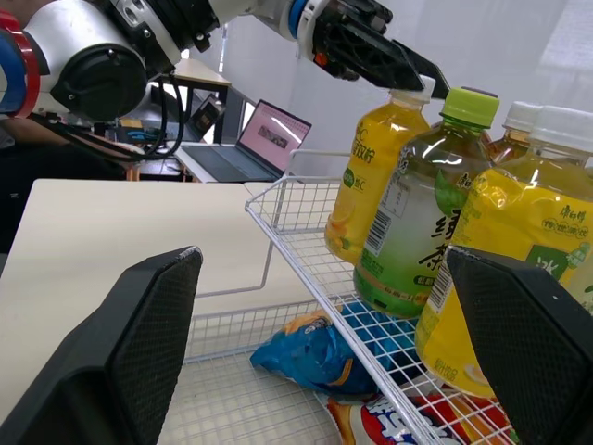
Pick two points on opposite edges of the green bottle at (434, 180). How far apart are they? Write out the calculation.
Physical size ≈ 15.3 cm
Edges: (374, 306), (478, 91)
Size in pixels = √((478 − 374)² + (306 − 91)²) = 239 px
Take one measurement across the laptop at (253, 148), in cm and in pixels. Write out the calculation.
Physical size ≈ 35.5 cm
Edges: (210, 173), (302, 120)
Size in pixels = √((302 − 210)² + (173 − 120)²) = 106 px
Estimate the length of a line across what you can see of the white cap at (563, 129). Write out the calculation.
Physical size ≈ 1.6 cm
Edges: (561, 144), (568, 109)
Size in pixels = √((568 − 561)² + (144 − 109)²) = 36 px
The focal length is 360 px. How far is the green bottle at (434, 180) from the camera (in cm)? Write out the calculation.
Distance = focal length × physical size ÷ size in pixels = 360 × 15.3 ÷ 239 = 23.0 cm
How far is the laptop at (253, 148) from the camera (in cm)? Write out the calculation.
Distance = focal length × physical size ÷ size in pixels = 360 × 35.5 ÷ 106 = 120.6 cm
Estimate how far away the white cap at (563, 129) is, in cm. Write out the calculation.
Distance = focal length × physical size ÷ size in pixels = 360 × 1.6 ÷ 36 = 16.0 cm
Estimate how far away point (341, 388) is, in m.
0.333
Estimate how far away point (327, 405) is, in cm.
34.6
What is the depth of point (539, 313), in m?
0.065
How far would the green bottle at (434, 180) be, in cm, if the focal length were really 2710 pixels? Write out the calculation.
Distance = focal length × physical size ÷ size in pixels = 2710 × 15.3 ÷ 239 = 173.5 cm
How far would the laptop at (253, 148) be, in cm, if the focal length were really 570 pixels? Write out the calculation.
Distance = focal length × physical size ÷ size in pixels = 570 × 35.5 ÷ 106 = 190.9 cm
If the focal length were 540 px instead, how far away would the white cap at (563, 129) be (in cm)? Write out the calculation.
Distance = focal length × physical size ÷ size in pixels = 540 × 1.6 ÷ 36 = 24.0 cm
